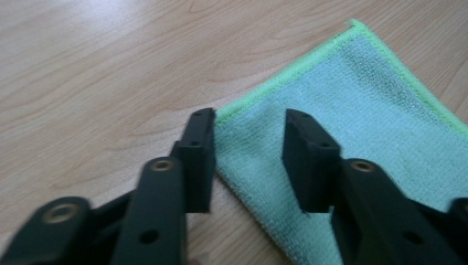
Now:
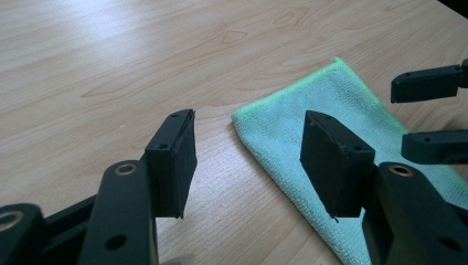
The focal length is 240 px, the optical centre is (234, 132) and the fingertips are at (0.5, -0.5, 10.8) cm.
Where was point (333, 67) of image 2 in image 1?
[350, 36]
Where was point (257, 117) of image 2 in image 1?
[233, 127]
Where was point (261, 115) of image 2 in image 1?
[238, 124]
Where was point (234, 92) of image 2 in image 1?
[205, 85]
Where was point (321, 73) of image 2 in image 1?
[331, 47]
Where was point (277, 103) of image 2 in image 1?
[263, 101]
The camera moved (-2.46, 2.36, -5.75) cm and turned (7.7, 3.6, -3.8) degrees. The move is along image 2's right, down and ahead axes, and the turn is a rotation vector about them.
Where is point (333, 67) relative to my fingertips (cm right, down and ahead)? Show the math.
Same point in image 1: (350, 36)
Lens distortion: small
Corrected for the turn = (350, 36) rotated by (-7.7, -3.6, 3.8) degrees = (332, 81)
Shift in y = 81 - 67 = 14 px
Pixels from centre = 81 - 132 = -51 px
Depth = (focal length · move down - pixels from centre · move ahead) / shift = (240 · 2.36 - (-51) · (-5.75)) / 14 = (566.4 - 293.25) / 14 = 273.15 / 14 = 19.5 cm
Right of the camera ≈ 8.2 cm
Down from the camera ≈ -5.3 cm
From the fingertips = (right, down, depth) - fingertips = (8.2, -5.3, 19.5) - (0.5, -0.5, 10.8) = (7.7, -4.8, 8.7) cm
Between the fingers? no
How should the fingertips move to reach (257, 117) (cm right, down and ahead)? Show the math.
Same point in image 1: (233, 127)
Lens distortion: small
Corrected for the turn = (233, 127) rotated by (-7.7, -3.6, 3.8) degrees = (217, 159)
Shift in y = 159 - 117 = 42 px
Pixels from centre = 159 - 132 = 27 px
Depth = (focal length · move down - pixels from centre · move ahead) / shift = (240 · 2.36 - 27 · (-5.75)) / 42 = (566.4 - (-155.25)) / 42 = 721.65 / 42 = 17.2 cm
Right of the camera = (x - centre x) · depth / focal length = (257 - 234) · 17.2 / 240 = 1.6 cm
Down from the camera = (y - centre y) · depth / focal length = (117 - 132) · 17.2 / 240 = -1.1 cm
From the fingertips = (right, down, depth) - fingertips = (1.6, -1.1, 17.2) - (0.5, -0.5, 10.8) = (1.1, -0.6, 6.4) cm
Between the fingers? no
